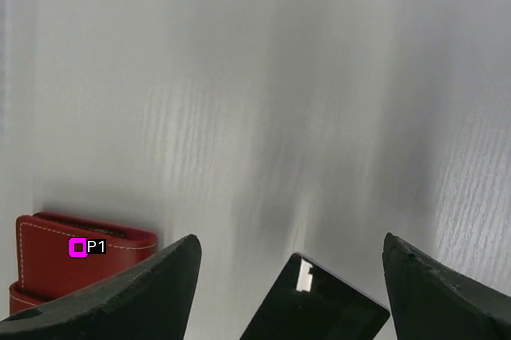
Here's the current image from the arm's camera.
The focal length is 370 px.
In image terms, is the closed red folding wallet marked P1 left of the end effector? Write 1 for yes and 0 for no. 1
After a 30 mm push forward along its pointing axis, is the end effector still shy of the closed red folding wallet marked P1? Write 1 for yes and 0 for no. 0
